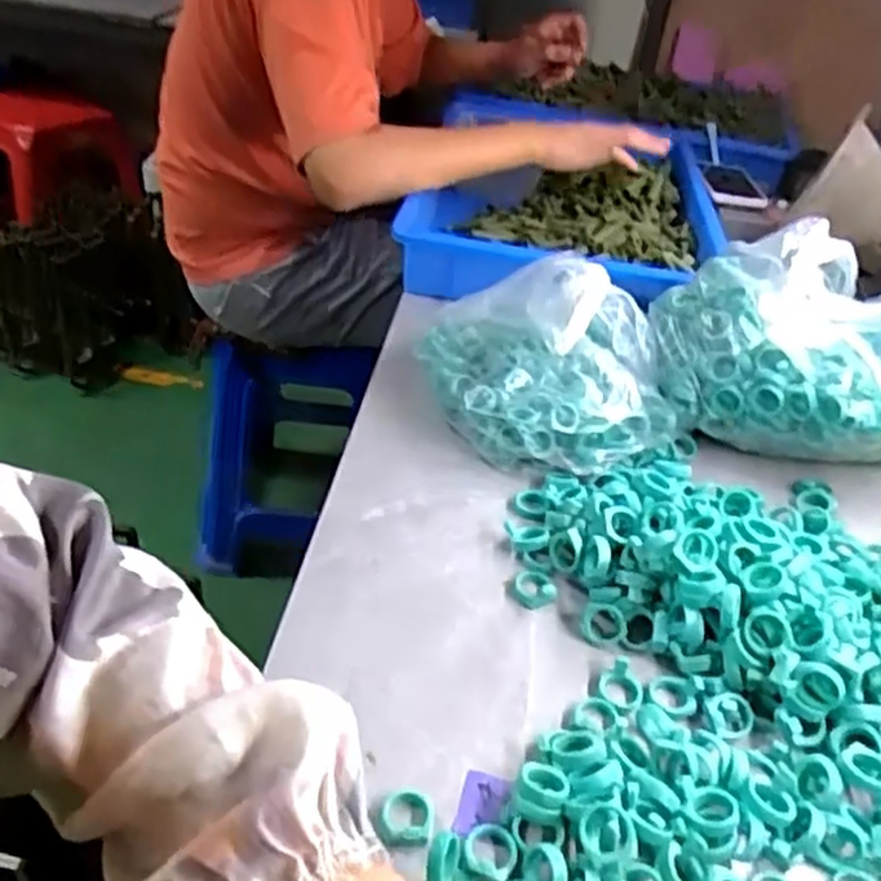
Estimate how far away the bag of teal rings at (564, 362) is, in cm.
72.9
